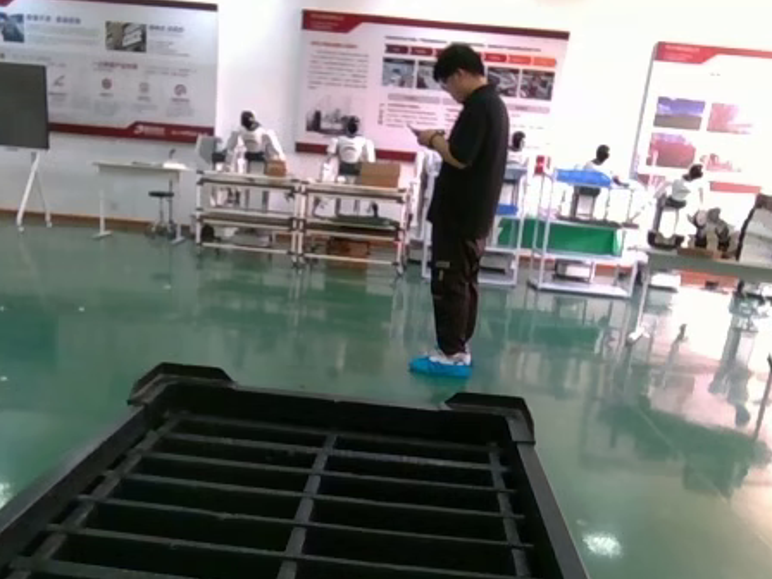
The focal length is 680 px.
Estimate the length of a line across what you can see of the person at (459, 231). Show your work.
Actual span ≈ 161.0 cm
Edges: (459, 374), (461, 43)
Apparent span = sqrt((461 - 459)^2 + (374 - 43)^2) = 331 px
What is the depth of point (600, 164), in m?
6.068
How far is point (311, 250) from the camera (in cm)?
629.1
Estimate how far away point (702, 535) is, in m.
2.267
